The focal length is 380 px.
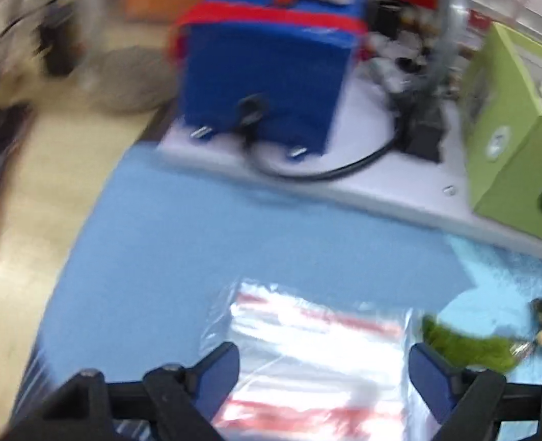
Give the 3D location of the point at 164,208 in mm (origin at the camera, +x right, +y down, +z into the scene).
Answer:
(-65, -8, 226)

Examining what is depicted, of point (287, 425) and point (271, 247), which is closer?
point (287, 425)

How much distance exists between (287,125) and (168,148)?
7.7cm

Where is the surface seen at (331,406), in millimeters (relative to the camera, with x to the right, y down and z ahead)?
(27, 88, 163)

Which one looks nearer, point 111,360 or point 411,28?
point 111,360

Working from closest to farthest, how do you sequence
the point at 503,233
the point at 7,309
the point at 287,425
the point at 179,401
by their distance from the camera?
the point at 179,401, the point at 287,425, the point at 7,309, the point at 503,233

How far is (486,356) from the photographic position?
7.22 inches

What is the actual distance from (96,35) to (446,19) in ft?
0.827

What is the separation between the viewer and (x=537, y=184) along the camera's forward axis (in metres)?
0.196

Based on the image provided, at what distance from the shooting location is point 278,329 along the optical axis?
0.190 metres

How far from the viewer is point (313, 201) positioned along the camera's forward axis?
9.47 inches

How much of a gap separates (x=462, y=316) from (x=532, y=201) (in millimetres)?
92

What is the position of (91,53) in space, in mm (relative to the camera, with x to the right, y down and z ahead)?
(-139, -127, 245)

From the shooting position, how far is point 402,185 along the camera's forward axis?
0.790ft

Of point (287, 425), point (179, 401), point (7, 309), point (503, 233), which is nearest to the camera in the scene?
point (179, 401)

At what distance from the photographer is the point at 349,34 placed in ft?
0.630

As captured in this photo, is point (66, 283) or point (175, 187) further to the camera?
point (175, 187)

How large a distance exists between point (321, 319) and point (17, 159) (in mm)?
260

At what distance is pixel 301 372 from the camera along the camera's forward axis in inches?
6.82

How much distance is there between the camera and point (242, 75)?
0.210 meters

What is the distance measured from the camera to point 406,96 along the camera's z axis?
27.1cm

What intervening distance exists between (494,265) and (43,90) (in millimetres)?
415

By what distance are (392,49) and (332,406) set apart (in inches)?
13.91
